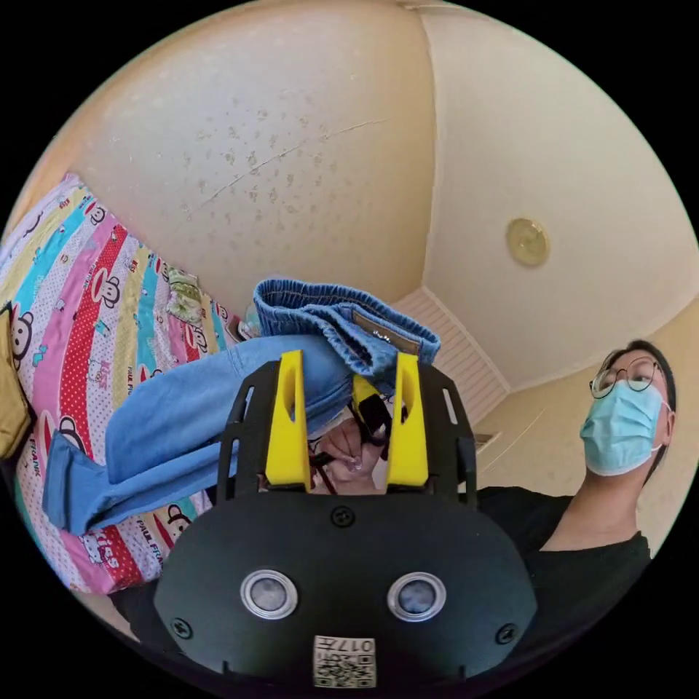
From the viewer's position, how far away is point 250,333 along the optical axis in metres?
1.736

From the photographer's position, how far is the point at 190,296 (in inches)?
41.87

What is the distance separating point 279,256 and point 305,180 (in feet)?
2.135

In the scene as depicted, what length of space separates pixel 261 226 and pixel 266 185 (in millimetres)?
316

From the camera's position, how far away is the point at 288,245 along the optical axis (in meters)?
1.502

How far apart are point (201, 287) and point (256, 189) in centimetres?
85.1

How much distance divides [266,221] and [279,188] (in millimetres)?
268

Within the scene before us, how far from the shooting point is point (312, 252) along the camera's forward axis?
1.675m

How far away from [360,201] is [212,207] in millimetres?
1182

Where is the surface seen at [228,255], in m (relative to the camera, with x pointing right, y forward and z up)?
(-0.934, 1.274, 0.763)

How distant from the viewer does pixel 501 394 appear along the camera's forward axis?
7.488 feet

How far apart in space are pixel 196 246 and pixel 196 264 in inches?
5.74

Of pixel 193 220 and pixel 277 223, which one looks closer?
pixel 193 220

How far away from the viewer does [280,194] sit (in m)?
1.123

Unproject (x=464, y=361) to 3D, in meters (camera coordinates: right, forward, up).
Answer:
(1.543, 2.549, -0.061)

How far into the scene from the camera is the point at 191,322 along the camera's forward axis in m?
1.056

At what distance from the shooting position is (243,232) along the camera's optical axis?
1.208 m

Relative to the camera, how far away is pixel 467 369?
8.250 feet

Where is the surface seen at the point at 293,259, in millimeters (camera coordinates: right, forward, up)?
(-507, 1636, 851)
